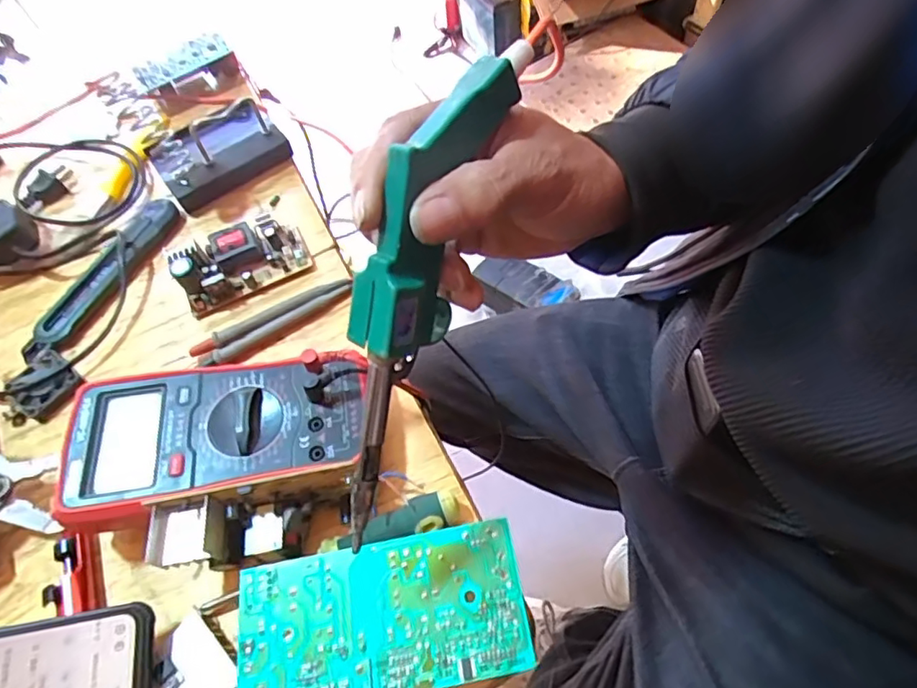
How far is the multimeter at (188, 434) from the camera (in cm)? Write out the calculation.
Endpoints: (60, 462), (362, 420)
True size ≈ 19.5 cm
Size in the image = √((362 - 60)² + (462 - 420)²) = 305 px
Focal length ≈ 570 px
Depth = focal length · true size / size in the image = 570 · 19.5 / 305 = 36.4 cm
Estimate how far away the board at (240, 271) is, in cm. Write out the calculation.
Endpoints: (179, 285), (300, 232)
True size ≈ 10.6 cm
Size in the image = √((300 - 179)² + (285 - 232)²) = 132 px
Depth = focal length · true size / size in the image = 570 · 10.6 / 132 = 45.8 cm
